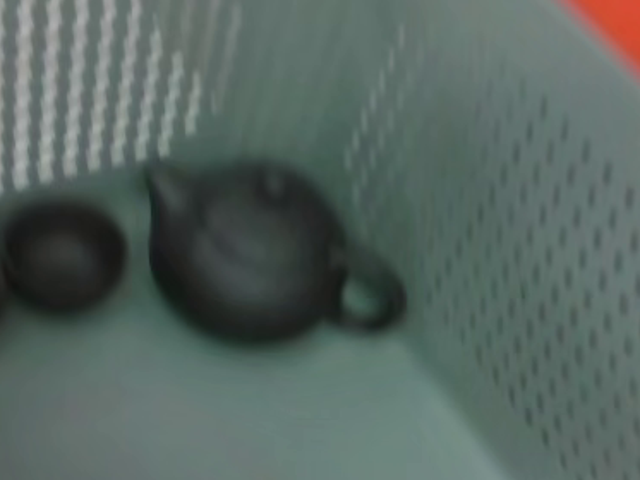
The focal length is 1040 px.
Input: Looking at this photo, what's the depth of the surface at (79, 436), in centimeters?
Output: around 37.7 cm
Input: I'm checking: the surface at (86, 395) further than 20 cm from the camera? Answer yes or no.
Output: yes
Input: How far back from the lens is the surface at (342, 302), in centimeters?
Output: around 43.3 cm
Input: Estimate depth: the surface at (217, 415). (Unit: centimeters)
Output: around 39.9 cm
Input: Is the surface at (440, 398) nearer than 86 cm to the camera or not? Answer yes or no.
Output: yes
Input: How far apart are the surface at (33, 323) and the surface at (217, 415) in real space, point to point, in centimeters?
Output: around 7.9 cm
